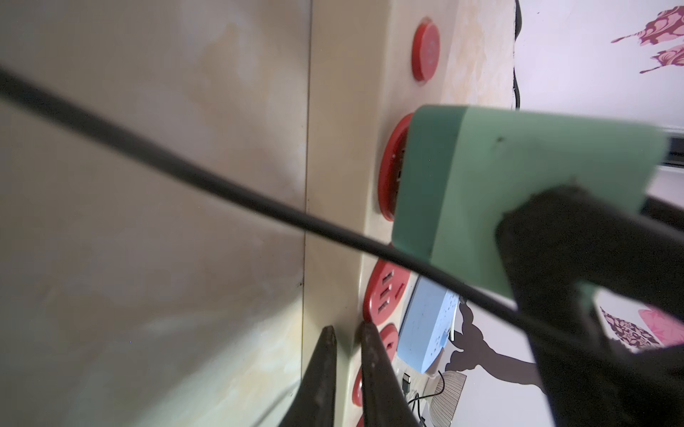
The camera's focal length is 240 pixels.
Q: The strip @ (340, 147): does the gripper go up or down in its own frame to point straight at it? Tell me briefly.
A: Move up.
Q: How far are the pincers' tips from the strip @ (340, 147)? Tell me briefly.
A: Estimated at 7.1 centimeters.
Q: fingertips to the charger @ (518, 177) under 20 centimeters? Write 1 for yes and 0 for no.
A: 1
